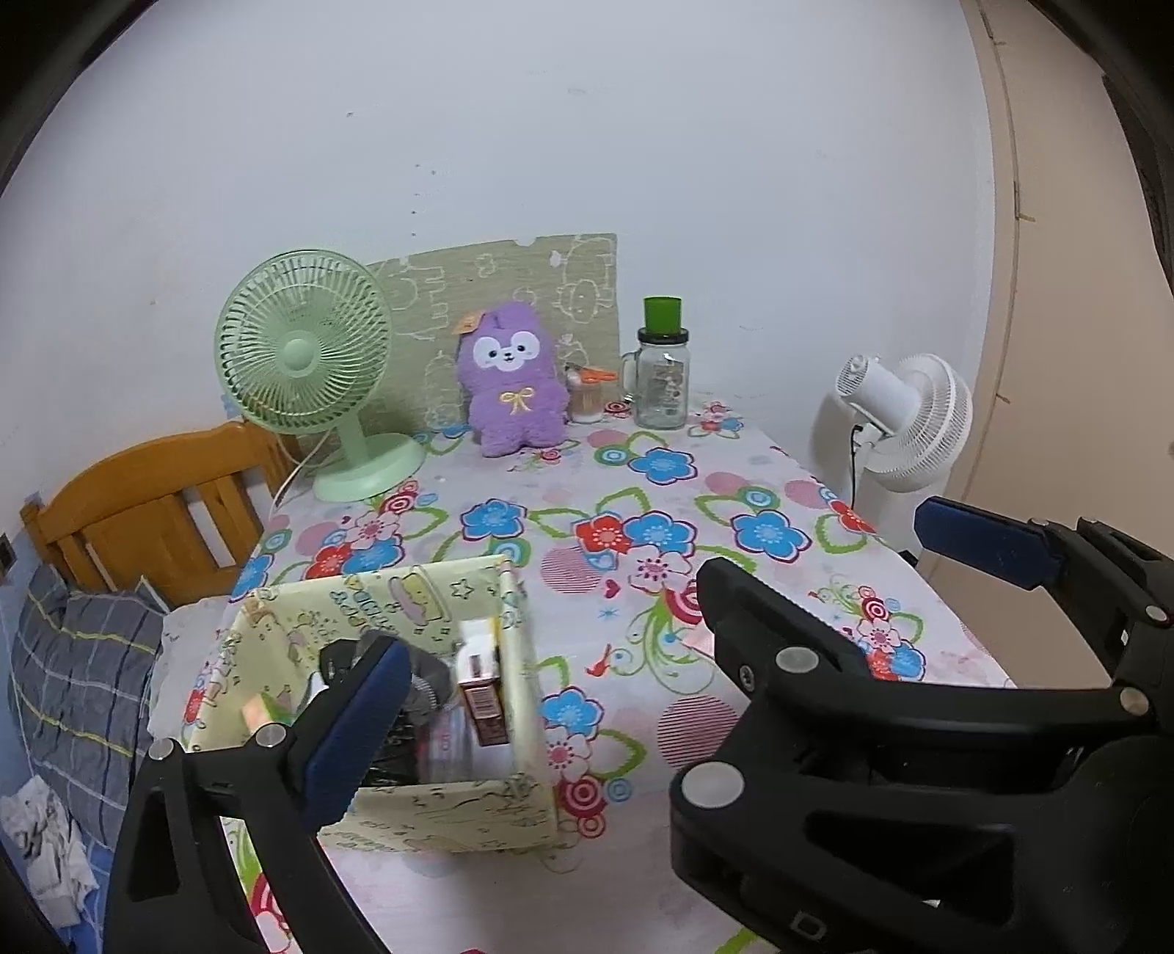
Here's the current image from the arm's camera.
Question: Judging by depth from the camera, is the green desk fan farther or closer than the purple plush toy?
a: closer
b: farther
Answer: a

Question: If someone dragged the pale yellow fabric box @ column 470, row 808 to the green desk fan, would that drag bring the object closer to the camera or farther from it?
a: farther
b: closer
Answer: a

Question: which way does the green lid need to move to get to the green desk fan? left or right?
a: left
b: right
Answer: a

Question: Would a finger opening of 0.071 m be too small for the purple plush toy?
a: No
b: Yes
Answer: b

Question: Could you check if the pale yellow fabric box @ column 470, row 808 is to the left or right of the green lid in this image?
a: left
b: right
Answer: a

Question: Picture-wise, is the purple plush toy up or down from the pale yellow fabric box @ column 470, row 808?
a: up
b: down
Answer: a

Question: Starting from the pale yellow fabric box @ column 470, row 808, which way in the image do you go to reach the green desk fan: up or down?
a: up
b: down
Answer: a

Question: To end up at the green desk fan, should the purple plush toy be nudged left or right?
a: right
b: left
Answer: b

